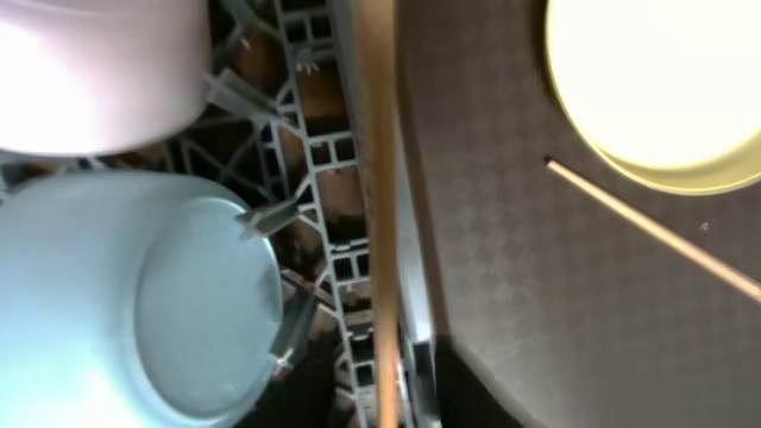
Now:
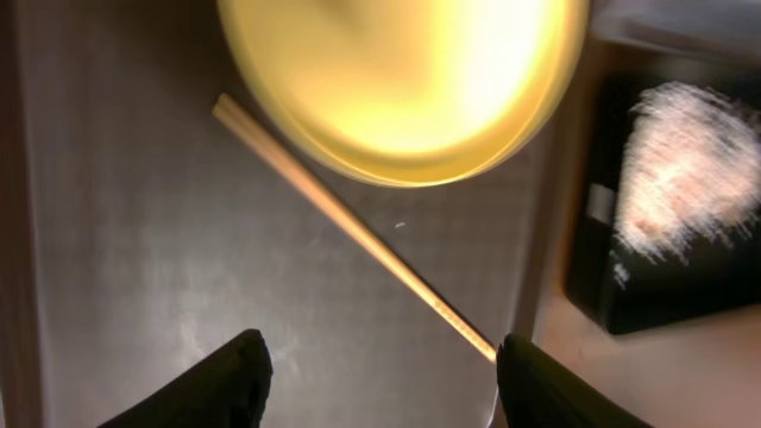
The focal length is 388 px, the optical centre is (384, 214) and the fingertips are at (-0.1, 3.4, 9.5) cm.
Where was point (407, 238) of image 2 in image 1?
[713, 235]
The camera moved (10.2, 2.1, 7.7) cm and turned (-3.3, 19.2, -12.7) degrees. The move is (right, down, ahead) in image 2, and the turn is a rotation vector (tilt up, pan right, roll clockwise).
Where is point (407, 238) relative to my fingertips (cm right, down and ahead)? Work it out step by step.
Same point in image 1: (713, 235)
Lens distortion: small
Corrected for the turn = (713, 235) rotated by (3.3, -19.2, 12.7) degrees = (526, 257)
Parallax in x = 526 - 407 = 119 px
Pixels from centre = 526 - 384 = 142 px
Depth = (focal length · move right - pixels from centre · move ahead) / parallax = (388 · 10.2 - 142 · 7.7) / 119 = (3957.6 - 1093.4) / 119 = 2864.2 / 119 = 24.1 cm
Right of the camera = (x - centre x) · depth / focal length = (407 - 384) · 24.1 / 388 = 1.4 cm
Down from the camera = (y - centre y) · depth / focal length = (238 - 214) · 24.1 / 388 = 1.5 cm
Offset = (right, down, depth) - fingertips = (1.4, 1.5, 24.1) - (-0.1, 3.4, 9.5) = (1.5, -1.9, 14.6) cm
Would closing now pinch that exact spot? no
